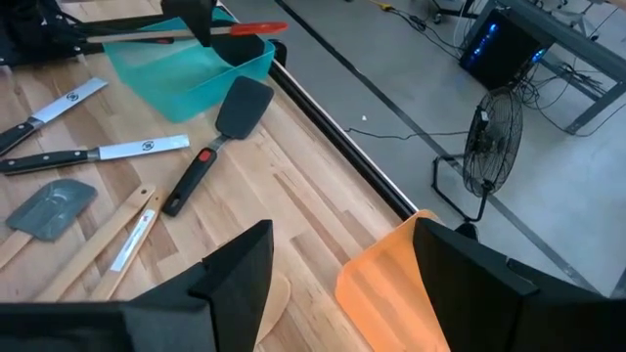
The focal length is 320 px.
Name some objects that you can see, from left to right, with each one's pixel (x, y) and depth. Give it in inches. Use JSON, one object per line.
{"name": "black handled icing spatula", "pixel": [10, 138], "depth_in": 17.4}
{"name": "gray spatula", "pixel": [55, 206], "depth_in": 16.0}
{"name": "wooden utensil", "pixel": [110, 282], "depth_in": 14.7}
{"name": "wooden utensil", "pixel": [140, 197], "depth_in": 17.5}
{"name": "teal plastic bin", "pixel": [181, 79], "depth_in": 24.2}
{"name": "black spatula", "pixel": [246, 100], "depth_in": 22.6}
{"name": "orange plastic bin", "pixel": [381, 290], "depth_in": 17.7}
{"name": "black floor fan", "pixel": [492, 143], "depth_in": 59.5}
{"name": "black computer tower", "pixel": [501, 53], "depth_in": 97.2}
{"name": "metal desk", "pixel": [534, 20], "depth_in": 92.3}

